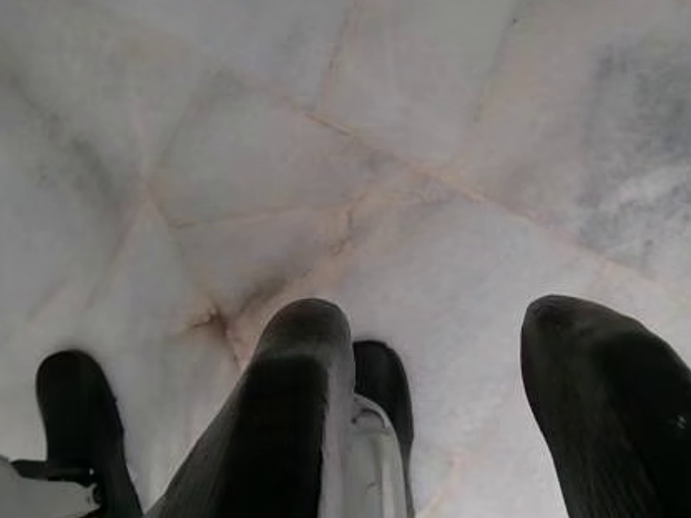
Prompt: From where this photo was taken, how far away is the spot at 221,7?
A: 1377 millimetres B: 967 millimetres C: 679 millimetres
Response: C

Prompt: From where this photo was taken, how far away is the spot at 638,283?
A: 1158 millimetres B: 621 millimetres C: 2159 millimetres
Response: B

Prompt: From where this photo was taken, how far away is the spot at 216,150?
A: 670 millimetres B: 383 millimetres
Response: A

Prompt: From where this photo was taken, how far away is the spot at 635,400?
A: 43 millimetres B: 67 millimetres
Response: B

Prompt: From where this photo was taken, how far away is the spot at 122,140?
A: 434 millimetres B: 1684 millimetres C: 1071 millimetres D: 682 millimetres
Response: D

